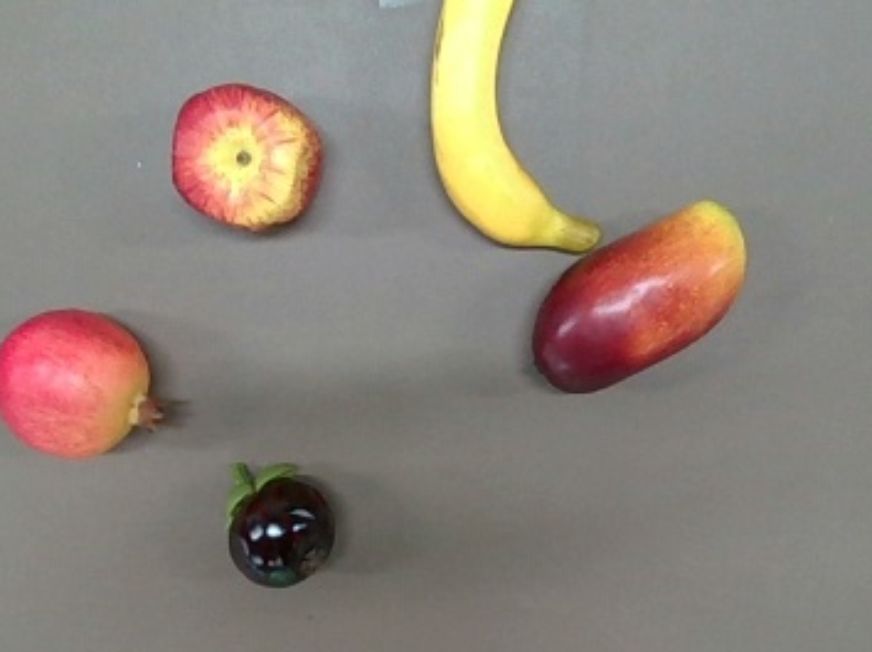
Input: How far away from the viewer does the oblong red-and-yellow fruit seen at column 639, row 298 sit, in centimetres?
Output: 46 cm
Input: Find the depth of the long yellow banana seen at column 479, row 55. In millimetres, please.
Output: 453 mm
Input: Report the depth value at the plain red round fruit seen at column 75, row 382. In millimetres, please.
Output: 469 mm
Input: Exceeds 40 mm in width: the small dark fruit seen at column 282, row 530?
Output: yes
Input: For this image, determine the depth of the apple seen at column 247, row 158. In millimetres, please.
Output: 443 mm
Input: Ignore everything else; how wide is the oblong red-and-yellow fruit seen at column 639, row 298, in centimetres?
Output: 6 cm
